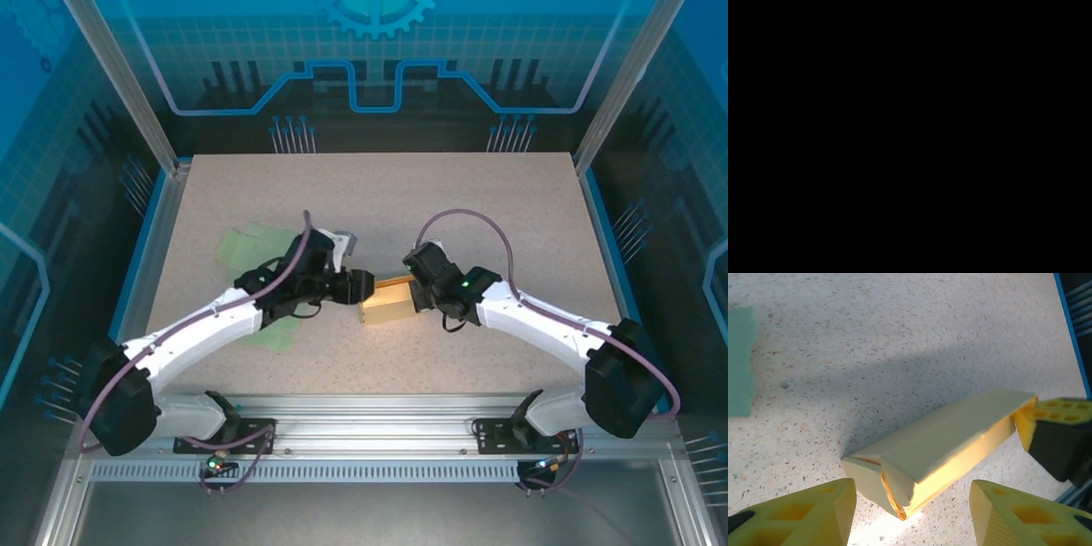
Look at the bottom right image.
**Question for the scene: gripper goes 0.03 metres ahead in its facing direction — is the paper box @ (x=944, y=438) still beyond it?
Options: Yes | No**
Yes

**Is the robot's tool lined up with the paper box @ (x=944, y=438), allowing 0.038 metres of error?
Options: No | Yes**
Yes

